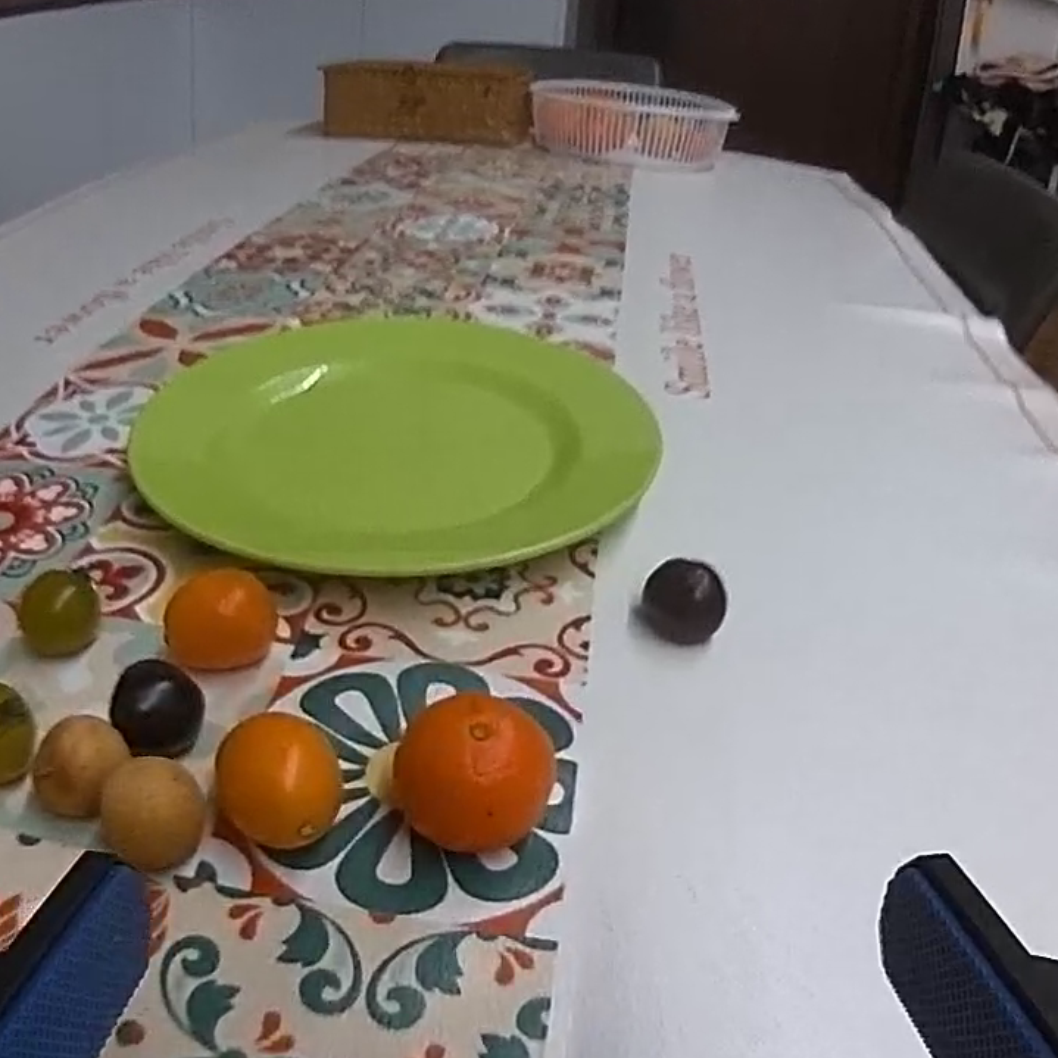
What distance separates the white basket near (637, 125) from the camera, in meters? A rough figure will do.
The depth is 0.97m.
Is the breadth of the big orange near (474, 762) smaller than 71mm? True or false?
true
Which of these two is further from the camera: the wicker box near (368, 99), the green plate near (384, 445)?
The wicker box is further.
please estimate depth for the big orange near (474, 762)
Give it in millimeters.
Roughly 211mm from the viewpoint.
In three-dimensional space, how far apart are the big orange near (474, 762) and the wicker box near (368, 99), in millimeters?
Around 1051mm, point to point.
